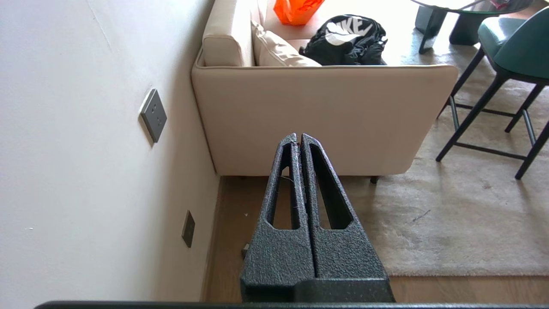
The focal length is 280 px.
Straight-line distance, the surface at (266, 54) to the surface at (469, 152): one thousand two hundred eighteen millimetres.
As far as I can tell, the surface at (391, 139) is one thousand fifty-five millimetres from the camera.
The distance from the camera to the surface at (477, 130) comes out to one thousand five hundred ninety-nine millimetres.
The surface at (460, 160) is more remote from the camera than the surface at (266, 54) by four hundred twelve millimetres.
